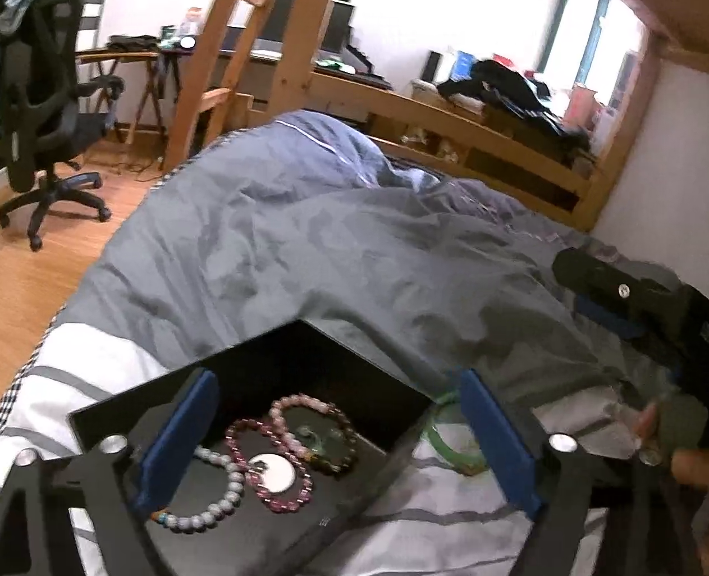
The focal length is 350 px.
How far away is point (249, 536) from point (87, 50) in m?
2.30

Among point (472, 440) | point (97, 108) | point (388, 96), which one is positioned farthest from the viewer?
point (97, 108)

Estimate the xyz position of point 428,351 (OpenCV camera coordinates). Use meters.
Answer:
(0.070, 0.060, 0.319)

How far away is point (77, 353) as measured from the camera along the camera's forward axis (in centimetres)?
18.4

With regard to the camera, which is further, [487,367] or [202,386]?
[487,367]

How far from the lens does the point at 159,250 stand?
28.3 cm

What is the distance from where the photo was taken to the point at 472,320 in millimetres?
343

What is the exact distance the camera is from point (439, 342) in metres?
0.33

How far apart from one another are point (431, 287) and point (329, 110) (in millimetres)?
1886

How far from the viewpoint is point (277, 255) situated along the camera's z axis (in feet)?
1.06

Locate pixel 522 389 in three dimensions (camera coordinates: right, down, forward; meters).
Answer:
(0.169, 0.101, 0.309)

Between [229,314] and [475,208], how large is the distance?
52.7cm

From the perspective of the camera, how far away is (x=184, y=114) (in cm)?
57.3

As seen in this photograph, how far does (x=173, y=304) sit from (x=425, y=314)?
0.23 m

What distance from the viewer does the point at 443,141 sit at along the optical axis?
1.28 metres

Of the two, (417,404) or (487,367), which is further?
(487,367)

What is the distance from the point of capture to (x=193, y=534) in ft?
0.47

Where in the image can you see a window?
(591, 23)
